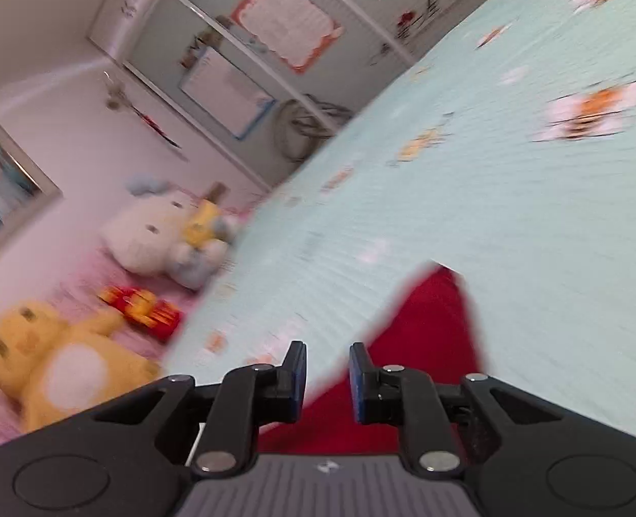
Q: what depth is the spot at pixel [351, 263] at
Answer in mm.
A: 506 millimeters
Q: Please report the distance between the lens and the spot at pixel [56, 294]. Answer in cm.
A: 128.6 centimeters
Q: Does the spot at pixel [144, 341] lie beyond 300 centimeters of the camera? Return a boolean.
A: false
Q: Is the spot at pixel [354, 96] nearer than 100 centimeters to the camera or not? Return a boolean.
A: false
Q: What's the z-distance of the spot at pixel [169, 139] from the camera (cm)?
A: 243.2 centimeters
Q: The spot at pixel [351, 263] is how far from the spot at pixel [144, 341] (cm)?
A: 118.5 centimeters
